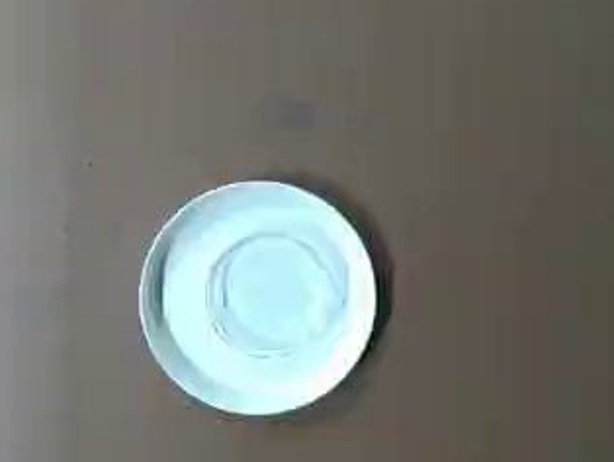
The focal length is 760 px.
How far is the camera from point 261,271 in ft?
1.988

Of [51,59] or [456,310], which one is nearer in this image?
[51,59]

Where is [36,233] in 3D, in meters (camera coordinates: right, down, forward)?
(-0.218, 0.002, 0.589)

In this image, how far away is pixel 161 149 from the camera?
59.6 centimetres

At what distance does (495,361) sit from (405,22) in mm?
277

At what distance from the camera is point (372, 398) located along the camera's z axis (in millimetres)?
623

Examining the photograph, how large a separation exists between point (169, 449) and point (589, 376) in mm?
347

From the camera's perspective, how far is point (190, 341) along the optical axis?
1.981 ft

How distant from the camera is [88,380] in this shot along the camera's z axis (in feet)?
1.968

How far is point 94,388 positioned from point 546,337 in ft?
1.209

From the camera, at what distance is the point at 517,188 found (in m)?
0.624

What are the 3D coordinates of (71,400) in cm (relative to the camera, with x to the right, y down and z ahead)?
(-19.4, 14.0, 59.9)

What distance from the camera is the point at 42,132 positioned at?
0.586 m

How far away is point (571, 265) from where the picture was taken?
2.072 feet

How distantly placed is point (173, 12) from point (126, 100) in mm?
76

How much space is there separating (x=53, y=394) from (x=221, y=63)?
0.300 meters

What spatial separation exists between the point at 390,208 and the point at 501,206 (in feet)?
0.286

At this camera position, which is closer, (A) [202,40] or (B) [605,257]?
(A) [202,40]

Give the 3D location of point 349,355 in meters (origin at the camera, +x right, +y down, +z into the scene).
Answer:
(0.032, 0.099, 0.604)

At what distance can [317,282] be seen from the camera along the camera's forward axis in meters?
0.610

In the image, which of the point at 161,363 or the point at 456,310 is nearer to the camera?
the point at 161,363
